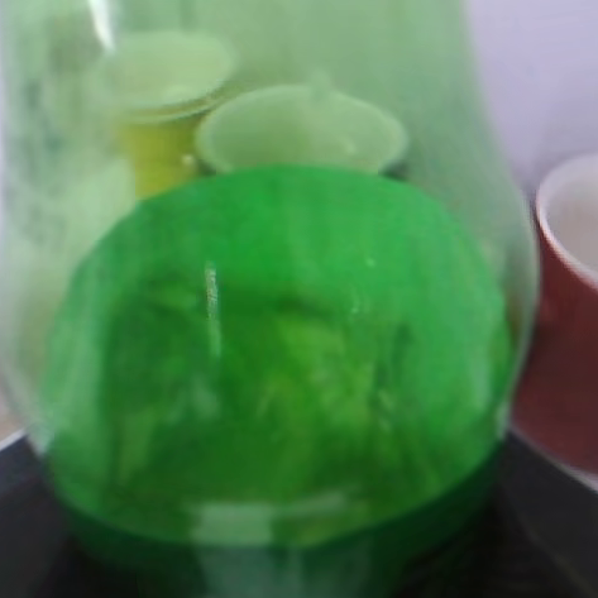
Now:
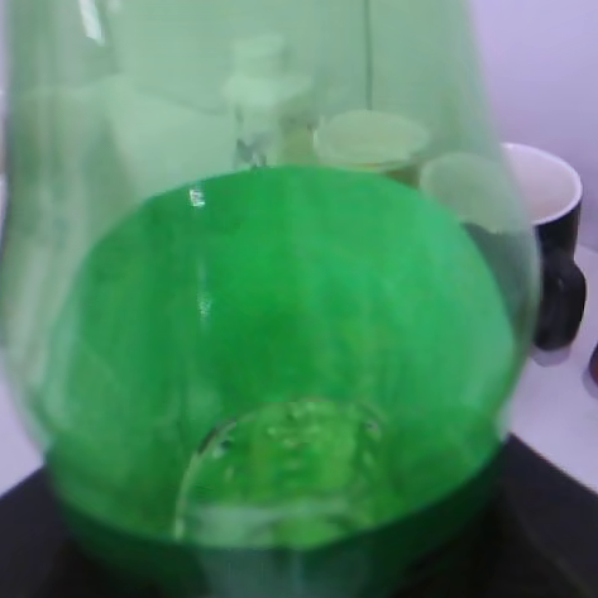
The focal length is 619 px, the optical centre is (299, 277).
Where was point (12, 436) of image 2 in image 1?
out of view
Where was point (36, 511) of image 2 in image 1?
on the gripper
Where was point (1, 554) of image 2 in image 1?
on the gripper
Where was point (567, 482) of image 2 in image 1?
on the gripper
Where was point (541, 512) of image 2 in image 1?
on the gripper
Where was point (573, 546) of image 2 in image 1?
on the gripper
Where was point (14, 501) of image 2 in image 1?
on the gripper
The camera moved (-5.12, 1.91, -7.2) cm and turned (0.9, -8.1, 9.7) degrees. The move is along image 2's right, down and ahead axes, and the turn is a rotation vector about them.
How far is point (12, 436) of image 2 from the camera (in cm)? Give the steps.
Match in image 1: out of view, so can't triangulate
Estimated depth ≈ 30.9 cm
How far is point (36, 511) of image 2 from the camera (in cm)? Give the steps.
Match in image 1: it moves with the camera, so can't triangulate
Estimated depth ≈ 7.2 cm
